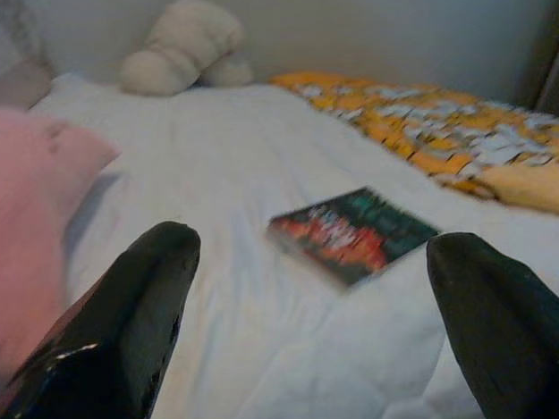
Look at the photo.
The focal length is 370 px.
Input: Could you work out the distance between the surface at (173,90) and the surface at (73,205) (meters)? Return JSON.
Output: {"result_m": 0.785}
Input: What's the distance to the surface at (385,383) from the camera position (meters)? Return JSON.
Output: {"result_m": 0.328}
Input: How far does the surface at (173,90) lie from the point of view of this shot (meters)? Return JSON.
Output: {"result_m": 1.096}
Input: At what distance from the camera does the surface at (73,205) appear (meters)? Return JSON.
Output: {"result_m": 0.398}
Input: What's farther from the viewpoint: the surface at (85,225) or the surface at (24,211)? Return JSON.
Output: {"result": "surface at (85,225)"}
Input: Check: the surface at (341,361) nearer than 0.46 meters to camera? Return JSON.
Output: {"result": true}
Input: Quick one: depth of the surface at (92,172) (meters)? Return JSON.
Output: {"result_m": 0.461}
